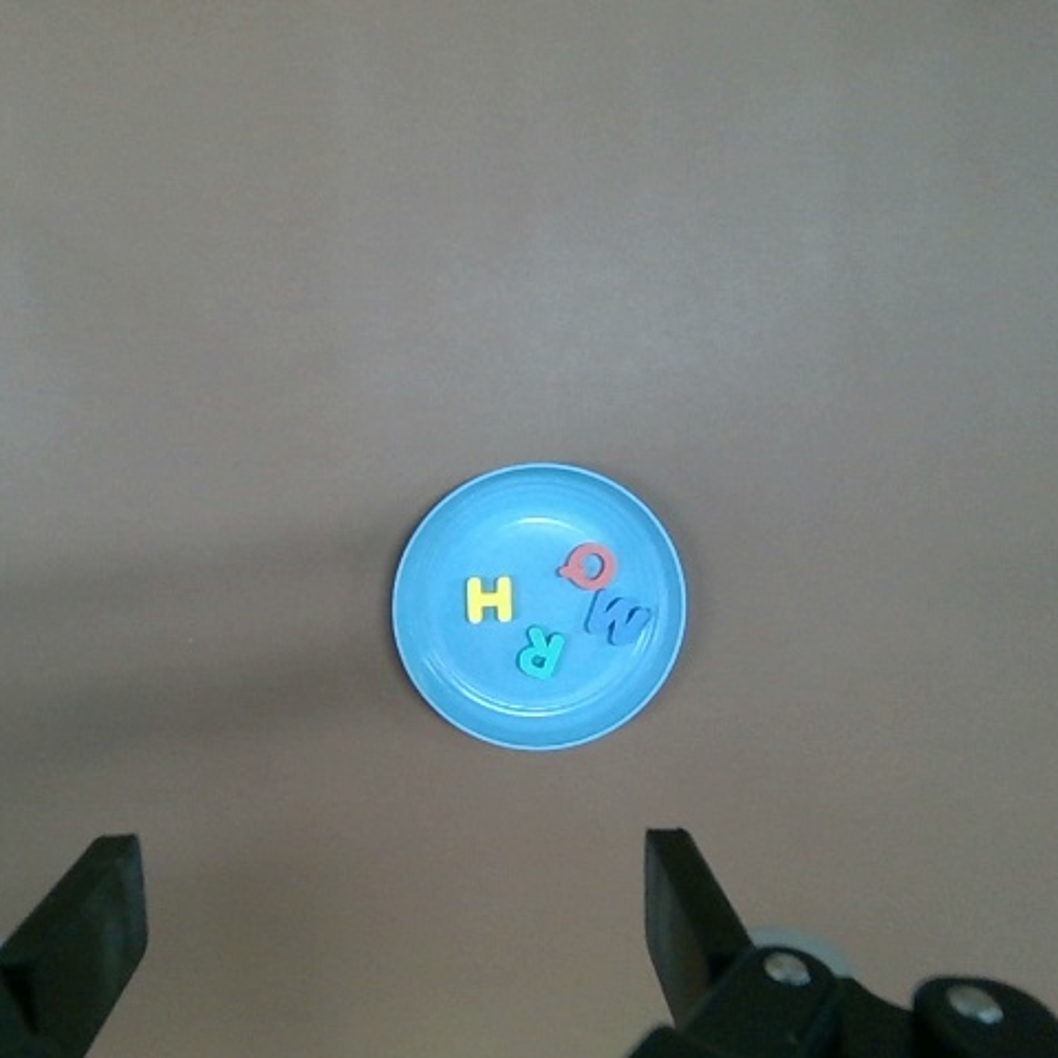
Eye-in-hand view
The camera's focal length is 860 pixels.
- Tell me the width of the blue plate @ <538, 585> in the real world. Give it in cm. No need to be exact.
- 20 centimetres
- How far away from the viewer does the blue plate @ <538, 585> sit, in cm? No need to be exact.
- 59 centimetres
